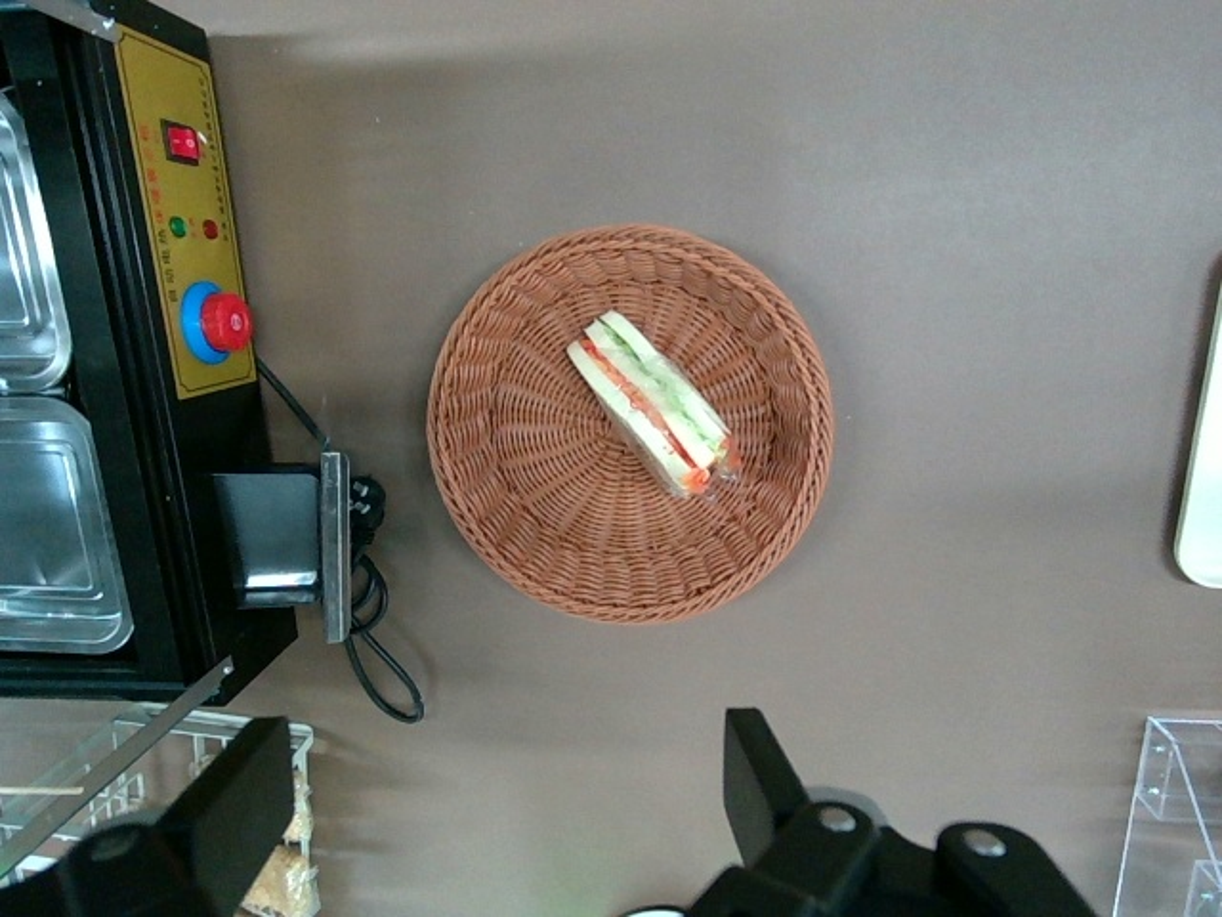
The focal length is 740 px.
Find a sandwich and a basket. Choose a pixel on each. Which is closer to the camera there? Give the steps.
Sandwich: pixel (652, 405), depth ≈ 48.1 cm
Basket: pixel (499, 499), depth ≈ 58.5 cm
Compare the depths: 48.1 < 58.5
Answer: sandwich
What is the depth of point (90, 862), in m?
0.10
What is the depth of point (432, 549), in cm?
63.1
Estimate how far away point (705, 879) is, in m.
0.69
